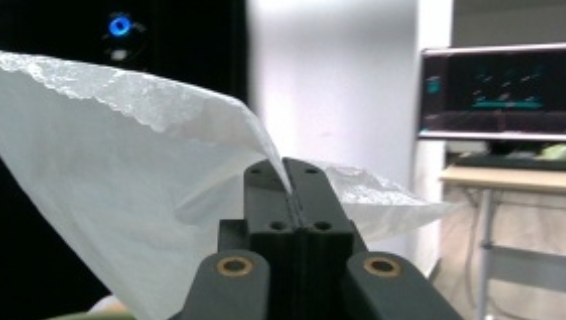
Q: quick check: the spot at (x=11, y=208) or the spot at (x=327, y=113) closer to cam?
A: The spot at (x=11, y=208).
Q: For the log: distance between the spot at (x=327, y=113) and the spot at (x=383, y=57)? [meters]
A: Around 0.31 m.
Q: please estimate depth for the spot at (x=83, y=13)
[meters]
A: Around 1.39 m.
Q: The spot at (x=359, y=256) — depth? [meters]
A: Around 0.08 m.
Q: What's the depth to the spot at (x=59, y=258)? [meters]
A: Around 1.38 m.
Q: Looking at this photo, what's the depth of the spot at (x=383, y=57)? [meters]
A: Around 1.74 m.
